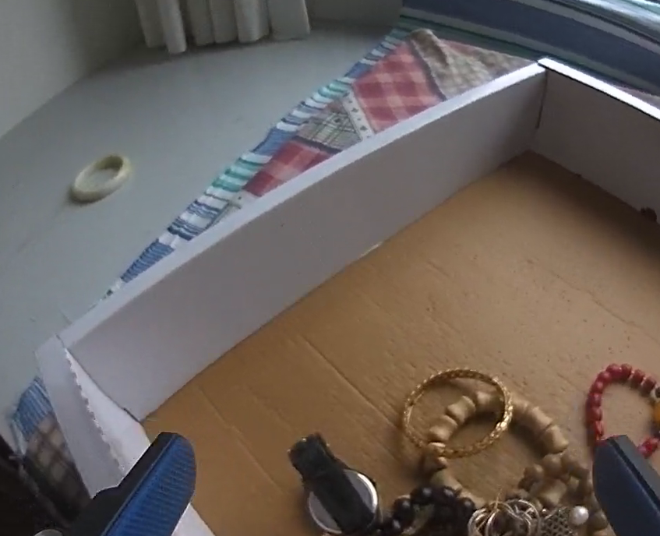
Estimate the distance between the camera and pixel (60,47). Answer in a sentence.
I'd say 74 centimeters.
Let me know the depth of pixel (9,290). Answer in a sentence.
The camera is 43 centimeters from pixel (9,290).
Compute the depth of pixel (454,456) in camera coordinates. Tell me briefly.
25 centimeters from the camera.
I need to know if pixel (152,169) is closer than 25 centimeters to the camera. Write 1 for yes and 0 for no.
0
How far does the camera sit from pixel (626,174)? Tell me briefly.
38 centimeters or so.
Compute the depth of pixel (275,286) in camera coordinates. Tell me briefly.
Depth: 33 centimeters.
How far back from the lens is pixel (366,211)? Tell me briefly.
Roughly 35 centimeters from the viewpoint.
